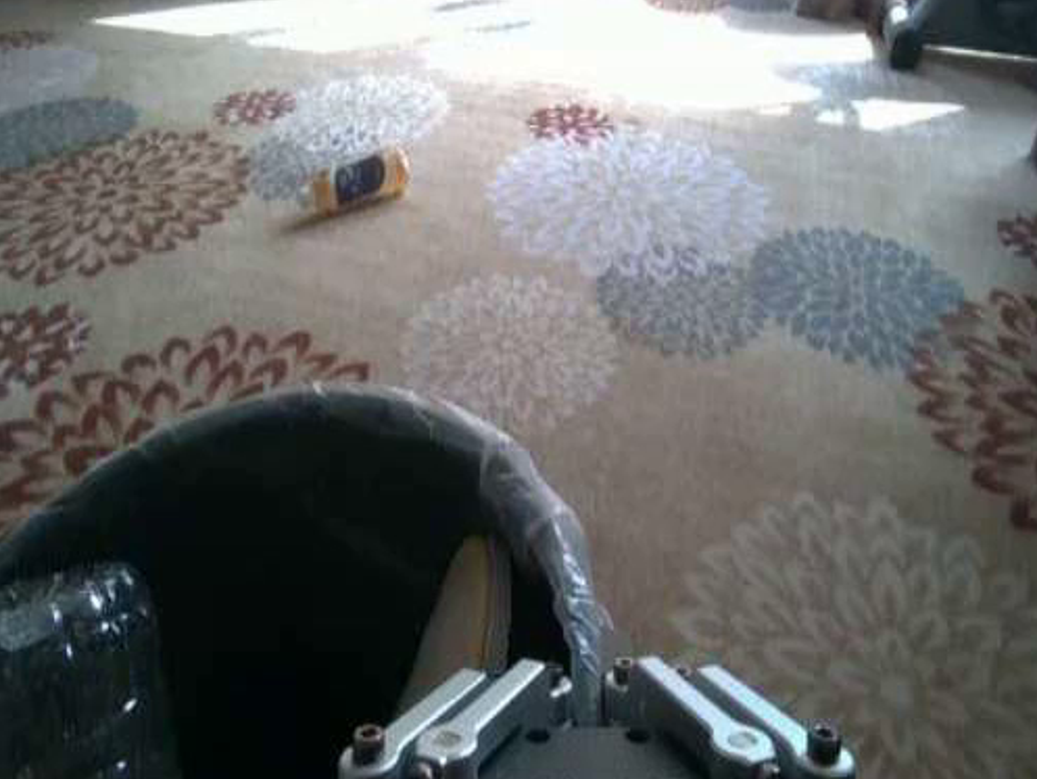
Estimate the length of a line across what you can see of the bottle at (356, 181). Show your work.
Actual span ≈ 20.4 cm
Edges: (305, 197), (407, 167)
Apparent span = sqrt((407 - 305)^2 + (197 - 167)^2) = 106 px
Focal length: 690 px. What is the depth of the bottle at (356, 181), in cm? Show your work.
Depth = focal length * actual span / apparent span = 690 * 20.4 / 106 = 132.8 cm
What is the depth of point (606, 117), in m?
1.687
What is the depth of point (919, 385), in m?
0.996
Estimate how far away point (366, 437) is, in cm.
22.5
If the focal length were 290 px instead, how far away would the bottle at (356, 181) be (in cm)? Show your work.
Depth = focal length * actual span / apparent span = 290 * 20.4 / 106 = 55.8 cm
